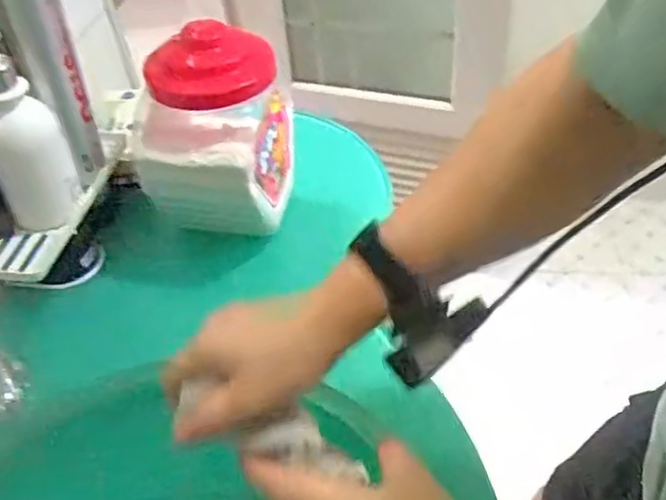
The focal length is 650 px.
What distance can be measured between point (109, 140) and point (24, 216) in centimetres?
14.0

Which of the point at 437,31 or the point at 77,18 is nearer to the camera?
the point at 77,18

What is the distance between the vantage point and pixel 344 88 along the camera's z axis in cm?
146.4

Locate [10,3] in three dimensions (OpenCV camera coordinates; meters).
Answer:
(-0.251, -0.192, 0.506)

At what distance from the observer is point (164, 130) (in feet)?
2.014

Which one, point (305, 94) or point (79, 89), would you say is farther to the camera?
point (305, 94)

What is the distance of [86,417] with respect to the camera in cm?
55.8

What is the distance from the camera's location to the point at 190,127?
24.81 inches

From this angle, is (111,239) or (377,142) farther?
(377,142)

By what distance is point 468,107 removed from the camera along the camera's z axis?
1504mm

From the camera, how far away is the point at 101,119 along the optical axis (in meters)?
0.744

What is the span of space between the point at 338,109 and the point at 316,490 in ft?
4.045

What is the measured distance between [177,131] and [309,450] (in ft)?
1.137

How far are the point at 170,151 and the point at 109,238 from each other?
0.119m

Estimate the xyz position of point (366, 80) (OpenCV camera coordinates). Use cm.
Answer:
(7.4, -37.7, 143.6)

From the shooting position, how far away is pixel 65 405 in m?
0.554

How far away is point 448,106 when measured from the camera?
1482mm

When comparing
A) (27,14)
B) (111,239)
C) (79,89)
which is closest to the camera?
(27,14)

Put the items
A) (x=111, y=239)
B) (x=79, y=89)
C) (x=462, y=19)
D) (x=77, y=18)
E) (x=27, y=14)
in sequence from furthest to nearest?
(x=462, y=19) > (x=77, y=18) > (x=111, y=239) > (x=79, y=89) > (x=27, y=14)

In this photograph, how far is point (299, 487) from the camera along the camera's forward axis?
1.242 ft

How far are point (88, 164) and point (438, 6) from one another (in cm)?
90.7

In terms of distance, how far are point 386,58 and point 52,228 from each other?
97.0 centimetres

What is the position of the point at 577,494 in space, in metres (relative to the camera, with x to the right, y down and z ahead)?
(0.262, 0.262, 0.691)
